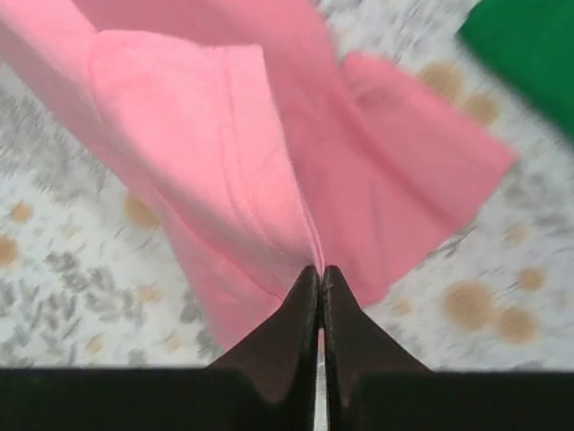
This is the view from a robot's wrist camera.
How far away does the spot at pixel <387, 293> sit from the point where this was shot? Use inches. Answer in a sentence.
The spot at pixel <387, 293> sits 17.0 in from the camera.

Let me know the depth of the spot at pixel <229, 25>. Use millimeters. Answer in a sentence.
Relative to the camera, the spot at pixel <229, 25> sits at a depth of 459 mm.

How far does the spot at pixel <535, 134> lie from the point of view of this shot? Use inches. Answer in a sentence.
Measured from the camera, the spot at pixel <535, 134> is 16.6 in away.

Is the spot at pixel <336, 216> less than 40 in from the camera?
Yes.

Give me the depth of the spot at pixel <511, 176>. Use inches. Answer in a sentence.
The camera sees the spot at pixel <511, 176> at a depth of 16.7 in.

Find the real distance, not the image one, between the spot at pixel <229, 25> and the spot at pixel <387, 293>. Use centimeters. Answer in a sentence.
As the crow flies, the spot at pixel <229, 25> to the spot at pixel <387, 293> is 26.4 cm.

